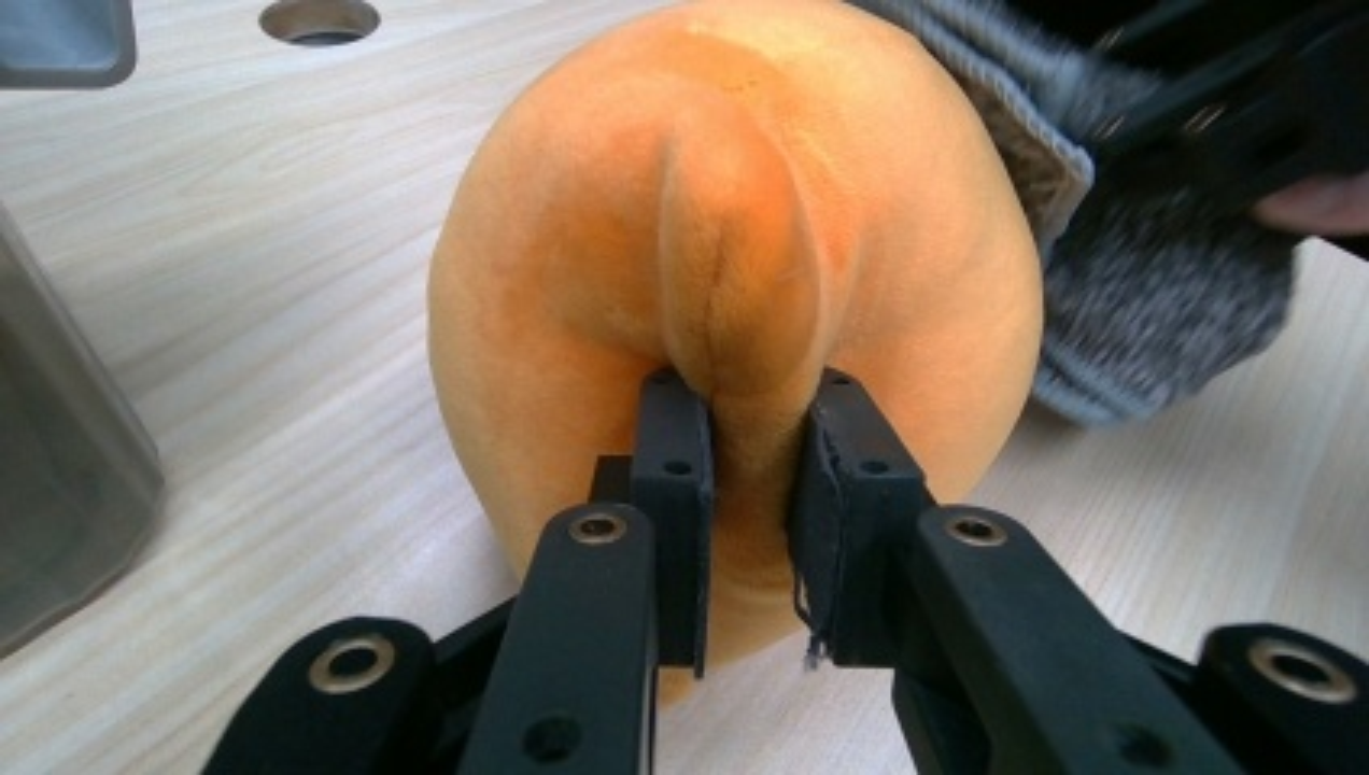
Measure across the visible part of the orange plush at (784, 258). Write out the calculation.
Actual size ≈ 10.0 cm
Edges: (483, 498), (971, 111)
Size in pixels = √((971 - 483)² + (498 - 111)²) = 623 px
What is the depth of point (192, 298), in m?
0.20
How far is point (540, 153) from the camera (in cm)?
9.3
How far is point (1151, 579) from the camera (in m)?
0.19
